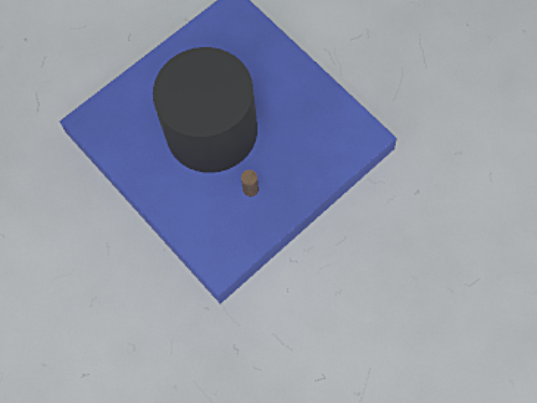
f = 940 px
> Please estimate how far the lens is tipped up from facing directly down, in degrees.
20
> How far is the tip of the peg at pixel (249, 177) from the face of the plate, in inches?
0.6
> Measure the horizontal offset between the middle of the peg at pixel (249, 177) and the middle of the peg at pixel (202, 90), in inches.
1.5
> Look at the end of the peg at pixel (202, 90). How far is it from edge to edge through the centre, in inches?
1.8
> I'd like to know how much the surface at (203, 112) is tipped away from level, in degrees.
0
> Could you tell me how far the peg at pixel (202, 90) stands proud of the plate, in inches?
1.7
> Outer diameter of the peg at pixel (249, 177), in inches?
0.3
